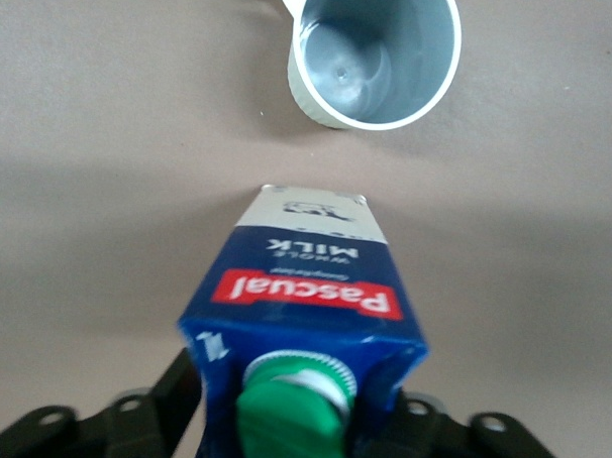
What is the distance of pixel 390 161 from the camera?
11.52 inches

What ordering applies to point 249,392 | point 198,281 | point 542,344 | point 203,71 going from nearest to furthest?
point 249,392 → point 203,71 → point 198,281 → point 542,344

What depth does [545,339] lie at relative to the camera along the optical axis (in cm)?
34.0

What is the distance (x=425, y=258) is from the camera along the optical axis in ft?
1.024

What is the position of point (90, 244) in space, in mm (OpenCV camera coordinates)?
(-157, 11, 284)

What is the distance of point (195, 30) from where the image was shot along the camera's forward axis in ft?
0.856

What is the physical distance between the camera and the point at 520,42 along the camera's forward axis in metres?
0.284

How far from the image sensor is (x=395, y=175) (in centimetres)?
29.5

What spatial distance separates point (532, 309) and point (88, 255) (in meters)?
0.361

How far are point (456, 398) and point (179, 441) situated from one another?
288 mm

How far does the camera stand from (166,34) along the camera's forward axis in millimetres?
260

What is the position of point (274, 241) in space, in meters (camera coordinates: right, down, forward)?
(-0.013, 0.005, 0.158)

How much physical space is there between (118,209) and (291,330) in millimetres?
226

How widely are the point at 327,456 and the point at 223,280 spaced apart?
0.187ft

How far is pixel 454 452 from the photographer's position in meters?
0.100

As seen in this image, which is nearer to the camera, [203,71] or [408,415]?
[408,415]

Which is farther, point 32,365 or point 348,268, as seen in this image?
point 32,365

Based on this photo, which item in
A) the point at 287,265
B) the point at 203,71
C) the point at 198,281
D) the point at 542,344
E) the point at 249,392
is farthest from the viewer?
the point at 542,344

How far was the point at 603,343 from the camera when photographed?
34.7cm

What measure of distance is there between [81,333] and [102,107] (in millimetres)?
169

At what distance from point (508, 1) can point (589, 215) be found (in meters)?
0.181

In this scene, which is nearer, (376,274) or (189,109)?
(376,274)

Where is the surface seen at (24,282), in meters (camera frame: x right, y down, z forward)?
(-0.206, 0.040, 0.286)
